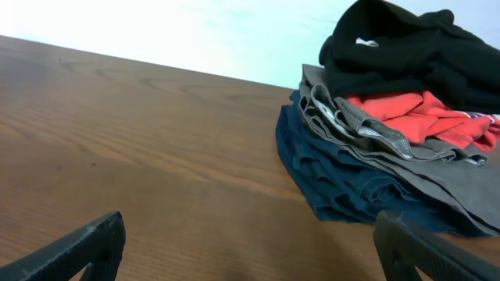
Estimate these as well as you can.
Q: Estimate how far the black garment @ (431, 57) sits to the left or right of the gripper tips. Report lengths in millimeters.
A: right: 202 mm
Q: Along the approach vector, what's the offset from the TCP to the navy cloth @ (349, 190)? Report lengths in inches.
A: 6.5 in
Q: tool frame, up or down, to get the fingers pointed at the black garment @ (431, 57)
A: up
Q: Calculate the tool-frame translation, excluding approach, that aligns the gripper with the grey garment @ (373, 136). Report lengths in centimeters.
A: right: 13.2 cm, down: 3.7 cm
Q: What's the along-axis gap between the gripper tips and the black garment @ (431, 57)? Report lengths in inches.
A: 8.7 in
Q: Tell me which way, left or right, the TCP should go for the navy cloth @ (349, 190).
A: right
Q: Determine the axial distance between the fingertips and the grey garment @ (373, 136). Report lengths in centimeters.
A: 17.2 cm
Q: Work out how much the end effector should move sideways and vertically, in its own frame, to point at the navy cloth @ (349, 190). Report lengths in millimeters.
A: right: 114 mm, down: 100 mm
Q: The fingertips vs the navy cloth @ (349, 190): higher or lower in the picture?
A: lower
